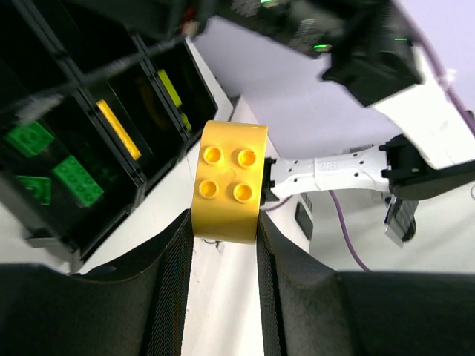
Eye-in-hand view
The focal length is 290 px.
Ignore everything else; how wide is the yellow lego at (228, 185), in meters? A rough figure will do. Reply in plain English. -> From the image, the width of the yellow lego at (228, 185) is estimated at 0.03 meters.
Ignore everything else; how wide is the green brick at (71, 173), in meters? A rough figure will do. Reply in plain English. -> From the image, the width of the green brick at (71, 173) is estimated at 0.03 meters.
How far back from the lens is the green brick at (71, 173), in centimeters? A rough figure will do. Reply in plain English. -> The green brick at (71, 173) appears at a camera distance of 37 centimeters.
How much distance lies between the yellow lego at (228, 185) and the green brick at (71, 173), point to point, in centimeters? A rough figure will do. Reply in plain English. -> Going straight from the yellow lego at (228, 185) to the green brick at (71, 173) covers 31 centimeters.
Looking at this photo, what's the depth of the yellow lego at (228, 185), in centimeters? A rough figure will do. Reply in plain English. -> Seen from the camera, the yellow lego at (228, 185) lies at a depth of 13 centimeters.
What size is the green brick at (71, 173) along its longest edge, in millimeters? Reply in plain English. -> End to end, the green brick at (71, 173) spans about 64 millimeters.
